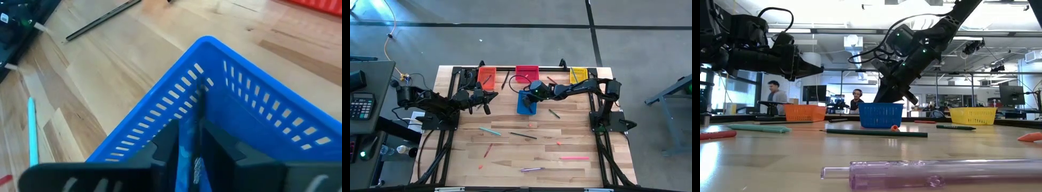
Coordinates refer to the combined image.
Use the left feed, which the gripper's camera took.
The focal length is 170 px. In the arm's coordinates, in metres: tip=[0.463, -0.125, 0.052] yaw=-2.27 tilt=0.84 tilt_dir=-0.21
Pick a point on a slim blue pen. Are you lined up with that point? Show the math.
Slim blue pen: at (193, 160)
Where the gripper would land, going straight down: (212, 135)
Error right in the picture ≈ -0.017 m
Error up in the picture ≈ -0.021 m
Picture right, in the arm's axes = (cos(yaw), sin(yaw)) = (cos(-2.27), sin(-2.27)) = (-0.644, -0.765)
Picture up, in the arm's axes = (-sin(yaw), cos(yaw)) = (0.765, -0.644)
Move = error right · picture right + error up · picture up = -0.017 · (-0.644, -0.765) + (-0.021) · (0.765, -0.644) = (-0.005, 0.027) m
New position = tip + move = (0.463, -0.125) + (-0.005, 0.027) = (0.458, -0.098) m
Length of the move = √((-0.005)² + 0.027²) = 0.027 m
Lined up (within 0.02 m)? 0.027 ≥ 0.02, so no
